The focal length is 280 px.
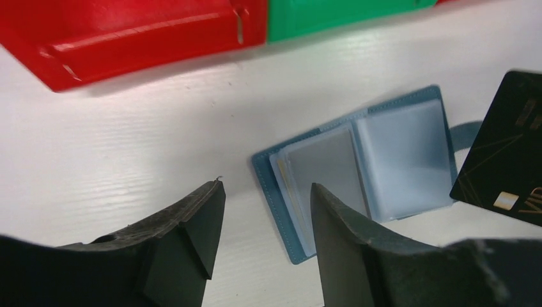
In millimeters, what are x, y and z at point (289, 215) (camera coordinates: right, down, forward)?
(12, 47, 225)

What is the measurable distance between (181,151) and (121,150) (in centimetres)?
3.8

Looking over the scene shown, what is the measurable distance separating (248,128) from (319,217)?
103 millimetres

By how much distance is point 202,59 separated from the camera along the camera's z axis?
18.5 centimetres

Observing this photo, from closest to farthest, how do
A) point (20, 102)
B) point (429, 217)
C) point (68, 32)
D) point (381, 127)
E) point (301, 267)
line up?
point (68, 32), point (20, 102), point (381, 127), point (301, 267), point (429, 217)

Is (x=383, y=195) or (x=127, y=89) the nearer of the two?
(x=127, y=89)

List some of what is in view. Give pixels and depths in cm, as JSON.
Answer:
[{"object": "black card", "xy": [508, 160], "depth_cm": 18.2}]

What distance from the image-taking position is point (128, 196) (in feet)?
0.63

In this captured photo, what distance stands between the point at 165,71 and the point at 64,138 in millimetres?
76

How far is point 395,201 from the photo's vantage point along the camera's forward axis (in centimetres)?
23.5

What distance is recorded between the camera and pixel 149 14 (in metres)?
0.14

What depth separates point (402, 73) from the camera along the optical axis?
226mm

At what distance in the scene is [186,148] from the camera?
19.5cm

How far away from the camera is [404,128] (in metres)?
0.22

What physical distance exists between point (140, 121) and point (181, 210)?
0.11 meters

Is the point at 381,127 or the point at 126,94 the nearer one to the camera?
the point at 126,94

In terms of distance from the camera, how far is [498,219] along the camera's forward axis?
0.947ft

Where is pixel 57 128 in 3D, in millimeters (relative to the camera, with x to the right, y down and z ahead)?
(-136, -18, 172)
